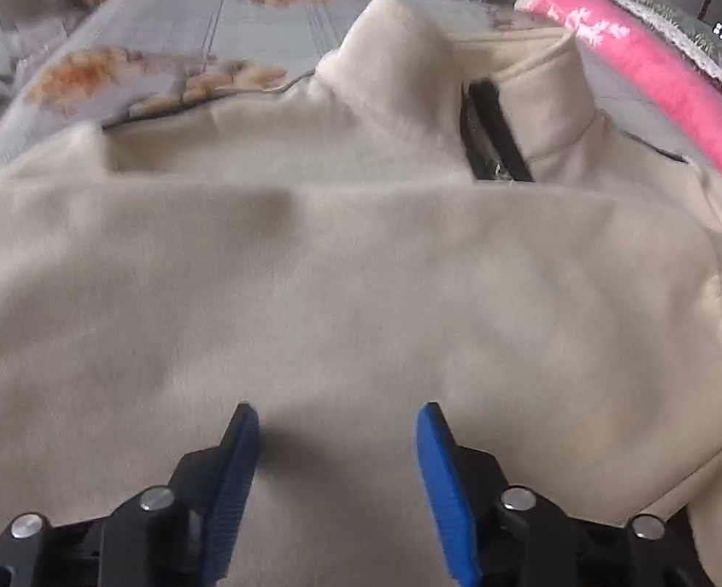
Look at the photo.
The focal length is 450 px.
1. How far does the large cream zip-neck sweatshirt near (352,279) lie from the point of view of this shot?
14.9 centimeters
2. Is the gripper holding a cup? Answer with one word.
No
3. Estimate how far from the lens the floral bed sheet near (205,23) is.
29.8 centimeters
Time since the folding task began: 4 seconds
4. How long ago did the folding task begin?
The folding task began 4 seconds ago.
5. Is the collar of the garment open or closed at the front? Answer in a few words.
Open at the front
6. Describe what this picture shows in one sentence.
A cream high-collared garment with a dark zip at the neck lies on a floral-patterned cloth, with a gripper's two blue-padded fingers in front of it and something bright pink in the top right corner.
